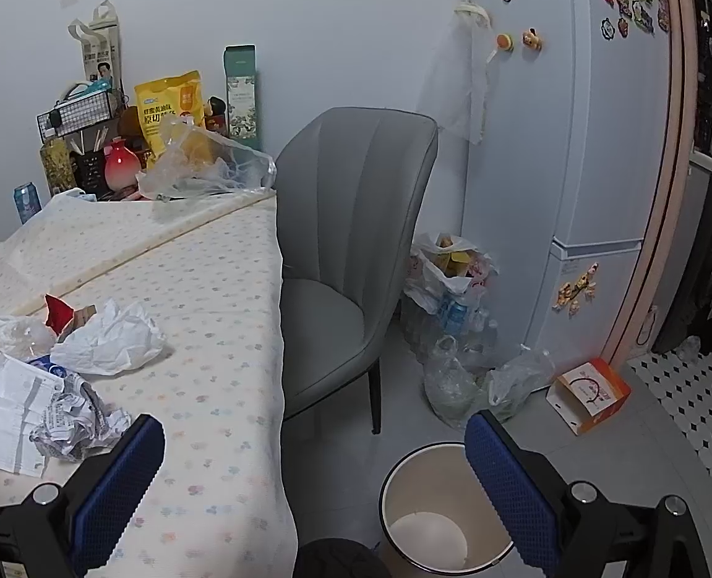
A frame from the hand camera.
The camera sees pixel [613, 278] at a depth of 103.8 centimetres.
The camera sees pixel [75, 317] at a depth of 32.5 centimetres.
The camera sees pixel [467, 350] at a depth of 116.6 centimetres.
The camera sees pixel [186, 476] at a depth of 22.5 centimetres.
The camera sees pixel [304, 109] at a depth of 110.1 centimetres.
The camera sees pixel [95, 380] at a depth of 29.5 centimetres.
